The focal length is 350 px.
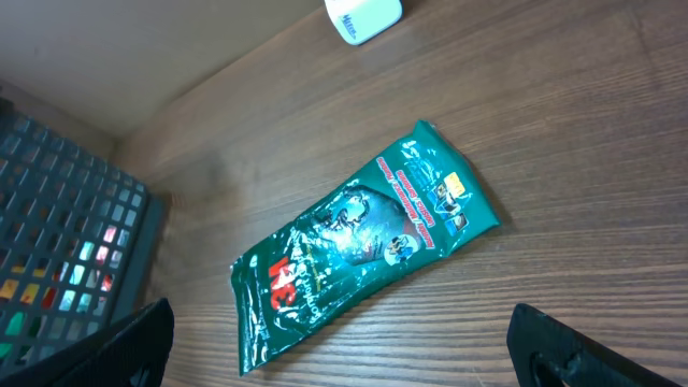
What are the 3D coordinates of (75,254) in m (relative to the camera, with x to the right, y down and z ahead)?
(-0.387, 0.090, 0.504)

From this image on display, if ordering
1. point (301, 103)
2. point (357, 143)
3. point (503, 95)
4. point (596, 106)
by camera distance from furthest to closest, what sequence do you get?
point (301, 103)
point (357, 143)
point (503, 95)
point (596, 106)

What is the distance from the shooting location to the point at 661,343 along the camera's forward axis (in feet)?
0.663

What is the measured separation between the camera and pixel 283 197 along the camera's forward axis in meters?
0.455

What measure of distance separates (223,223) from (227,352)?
0.184m

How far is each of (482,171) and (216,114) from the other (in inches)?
21.14

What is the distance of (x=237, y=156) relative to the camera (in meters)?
0.567

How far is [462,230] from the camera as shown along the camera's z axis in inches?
11.15

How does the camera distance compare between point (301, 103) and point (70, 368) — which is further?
point (301, 103)

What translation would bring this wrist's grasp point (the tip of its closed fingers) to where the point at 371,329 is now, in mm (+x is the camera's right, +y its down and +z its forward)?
(28, 87, 214)

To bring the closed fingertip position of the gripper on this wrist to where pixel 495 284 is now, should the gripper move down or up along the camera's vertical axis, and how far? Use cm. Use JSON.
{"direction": "down", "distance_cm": 3.5}

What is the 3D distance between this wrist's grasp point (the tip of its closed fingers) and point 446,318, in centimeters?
21.0

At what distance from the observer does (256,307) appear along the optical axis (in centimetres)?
37.1

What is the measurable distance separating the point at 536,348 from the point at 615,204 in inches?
8.68

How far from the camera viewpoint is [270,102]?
578mm

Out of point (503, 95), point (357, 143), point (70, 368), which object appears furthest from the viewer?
point (357, 143)

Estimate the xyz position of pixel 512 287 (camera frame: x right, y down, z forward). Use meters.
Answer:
(0.128, 0.071, 0.258)

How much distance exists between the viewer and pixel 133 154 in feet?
2.842

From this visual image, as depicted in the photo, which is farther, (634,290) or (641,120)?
(641,120)

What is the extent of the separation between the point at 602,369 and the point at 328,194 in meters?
0.336

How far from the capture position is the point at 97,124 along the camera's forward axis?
954 millimetres

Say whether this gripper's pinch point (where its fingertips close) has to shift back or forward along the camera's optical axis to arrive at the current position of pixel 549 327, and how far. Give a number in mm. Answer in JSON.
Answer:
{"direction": "back", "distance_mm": 18}

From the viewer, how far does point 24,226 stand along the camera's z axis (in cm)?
45.7

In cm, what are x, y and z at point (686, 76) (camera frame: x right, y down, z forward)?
(24.9, -8.4, 25.0)

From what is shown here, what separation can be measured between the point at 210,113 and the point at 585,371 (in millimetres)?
729

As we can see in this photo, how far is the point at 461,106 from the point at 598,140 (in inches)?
4.87
